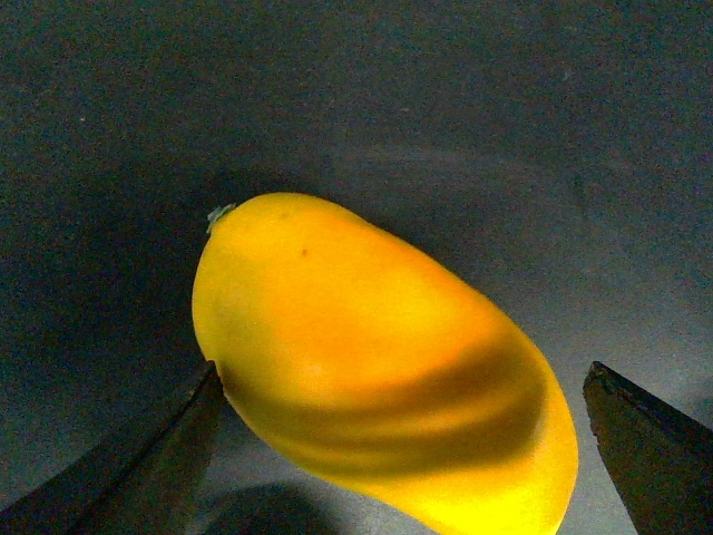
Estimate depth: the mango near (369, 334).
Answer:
It's roughly 0.09 m from the lens.
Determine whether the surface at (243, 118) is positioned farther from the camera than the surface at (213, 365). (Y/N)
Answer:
Y
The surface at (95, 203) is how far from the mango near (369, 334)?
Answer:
About 0.09 m apart.
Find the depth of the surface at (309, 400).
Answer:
0.09 m, roughly.
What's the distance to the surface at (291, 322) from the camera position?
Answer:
The surface at (291, 322) sits about 0.09 m away.
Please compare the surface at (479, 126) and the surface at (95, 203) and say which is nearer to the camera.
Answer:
That would be the surface at (95, 203).
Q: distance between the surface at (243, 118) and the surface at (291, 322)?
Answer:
Looks like 0.08 m.
